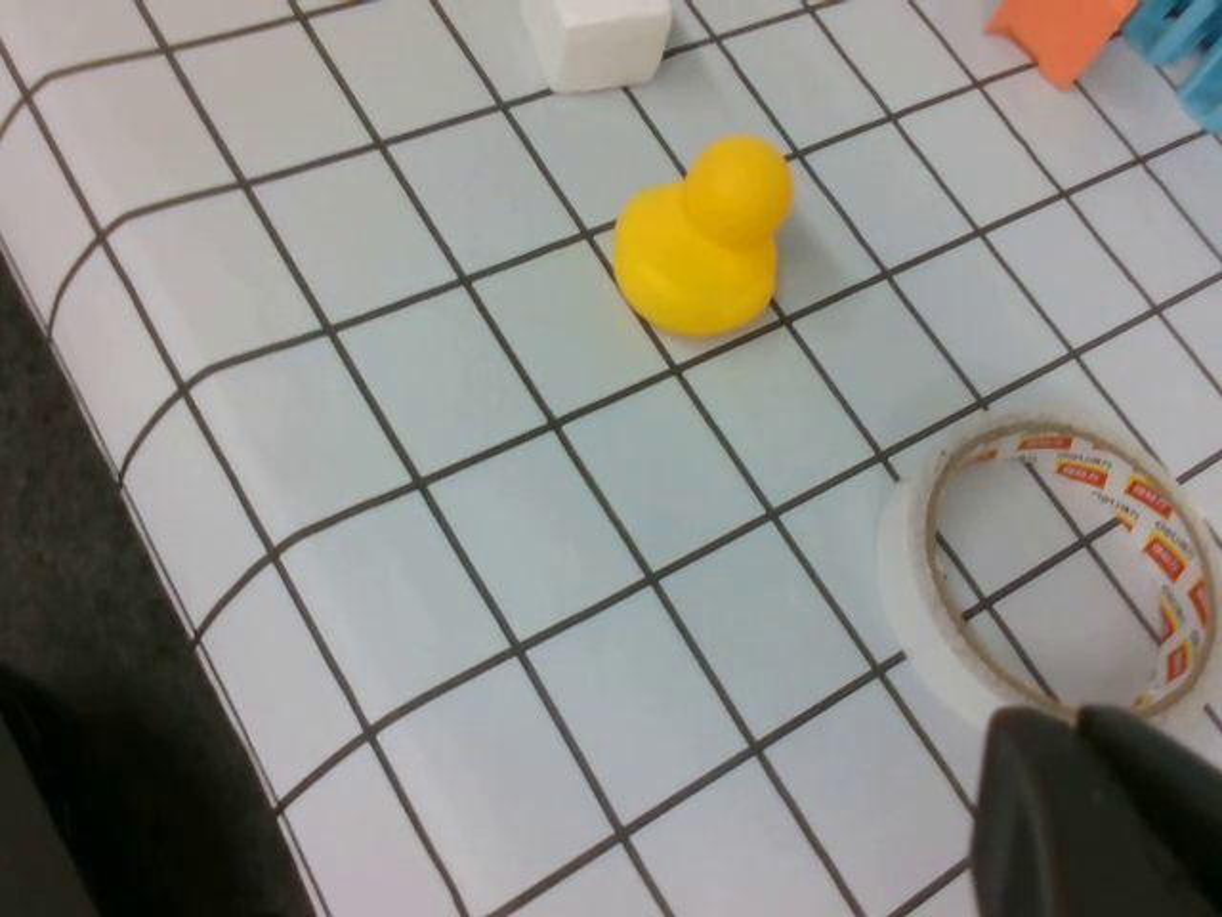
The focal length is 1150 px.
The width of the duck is 1.7 in.
